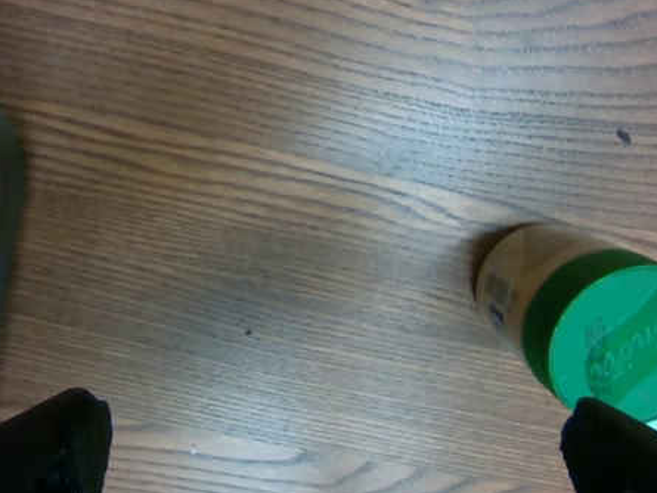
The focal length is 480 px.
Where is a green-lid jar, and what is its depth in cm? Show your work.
Pixel: (604, 316)
Edge pixels: (565, 403), (620, 248)
Apparent size = √((620 - 565)² + (403 - 248)²) = 164 px
Actual size ≈ 6.2 cm
Distance from the camera = focal length · actual size / apparent size = 480 · 6.2 / 164 = 18.1 cm
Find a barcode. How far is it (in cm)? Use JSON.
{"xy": [496, 285], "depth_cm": 22.7}
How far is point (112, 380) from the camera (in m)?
0.261
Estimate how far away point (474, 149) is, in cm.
24.1
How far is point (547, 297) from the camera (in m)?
0.186
